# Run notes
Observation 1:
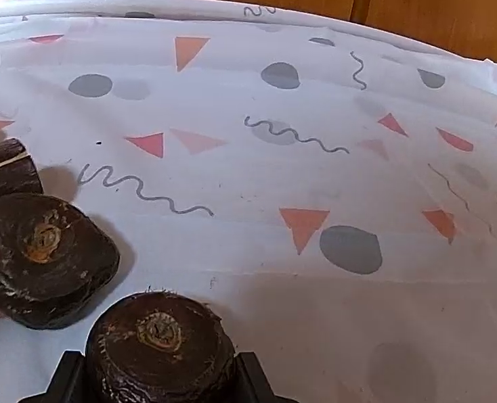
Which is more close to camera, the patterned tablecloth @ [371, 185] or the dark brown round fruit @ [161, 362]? dark brown round fruit
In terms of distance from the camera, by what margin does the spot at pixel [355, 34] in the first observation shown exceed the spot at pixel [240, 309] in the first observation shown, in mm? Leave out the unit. 295
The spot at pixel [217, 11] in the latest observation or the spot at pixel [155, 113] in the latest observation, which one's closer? spot at pixel [155, 113] in the latest observation
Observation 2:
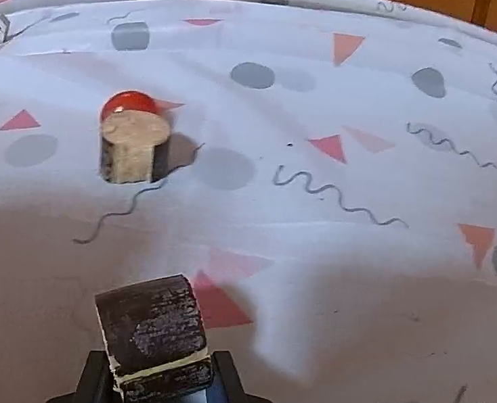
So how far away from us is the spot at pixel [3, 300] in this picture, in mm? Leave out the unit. 130
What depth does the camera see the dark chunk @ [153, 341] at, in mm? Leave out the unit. 96
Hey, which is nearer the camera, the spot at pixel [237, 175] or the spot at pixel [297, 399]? spot at pixel [297, 399]
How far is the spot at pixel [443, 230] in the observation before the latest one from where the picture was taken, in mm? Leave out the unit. 210
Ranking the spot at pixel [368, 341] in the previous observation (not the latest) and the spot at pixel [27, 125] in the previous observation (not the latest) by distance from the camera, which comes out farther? spot at pixel [27, 125] in the previous observation (not the latest)
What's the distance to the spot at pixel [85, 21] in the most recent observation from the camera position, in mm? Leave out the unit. 356
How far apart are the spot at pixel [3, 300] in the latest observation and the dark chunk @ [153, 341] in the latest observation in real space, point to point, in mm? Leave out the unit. 75
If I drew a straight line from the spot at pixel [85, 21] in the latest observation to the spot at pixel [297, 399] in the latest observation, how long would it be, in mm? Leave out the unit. 375
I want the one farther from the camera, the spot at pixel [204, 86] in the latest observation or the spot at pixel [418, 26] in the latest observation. spot at pixel [418, 26] in the latest observation
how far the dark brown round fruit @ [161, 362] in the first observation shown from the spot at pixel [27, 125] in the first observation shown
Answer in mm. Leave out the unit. 183
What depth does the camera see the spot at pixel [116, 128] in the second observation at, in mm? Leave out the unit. 182
